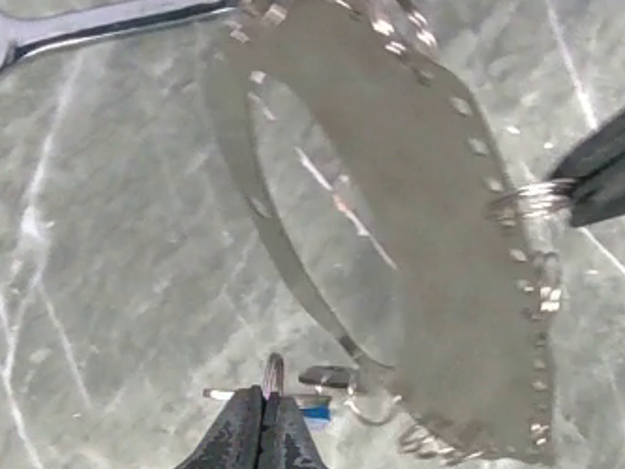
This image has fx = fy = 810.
[request] Depth difference? the spot at (49, 347) vs. the spot at (224, 456).
[reply] around 23.9 cm
[request] In this picture, how far from the camera is the spot at (353, 297)?
[reply] around 36.0 cm
[request] Tell me how far into the scene the spot at (21, 30) sits, measured from the camera.
[reply] around 36.4 cm
[request] distance from camera to the spot at (4, 404)?
[reply] around 34.1 cm
[request] Say whether the spot at (201, 8) is located less than 77 cm from the camera that shot this. Return a boolean.
[reply] true
[request] From where this photo was taken, how far away is the spot at (552, 2)?
[reply] around 39.1 cm
[request] What distance separates the spot at (4, 404) from the spot at (552, 2)?
[reply] around 30.8 cm
[request] How far is the spot at (224, 456) located from the spot at (353, 297)?
[reply] around 25.5 cm
